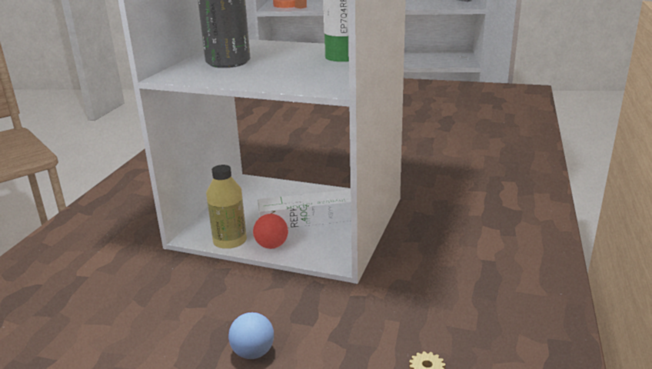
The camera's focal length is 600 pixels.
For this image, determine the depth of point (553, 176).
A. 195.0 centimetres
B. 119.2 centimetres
B
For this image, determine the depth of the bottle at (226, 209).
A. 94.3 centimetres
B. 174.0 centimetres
A
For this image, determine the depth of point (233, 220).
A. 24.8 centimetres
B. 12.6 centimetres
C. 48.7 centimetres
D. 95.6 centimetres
D
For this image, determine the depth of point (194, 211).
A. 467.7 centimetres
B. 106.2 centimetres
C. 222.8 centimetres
B
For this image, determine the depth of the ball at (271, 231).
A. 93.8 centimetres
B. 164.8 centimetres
A
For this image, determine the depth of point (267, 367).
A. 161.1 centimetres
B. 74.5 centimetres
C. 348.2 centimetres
B
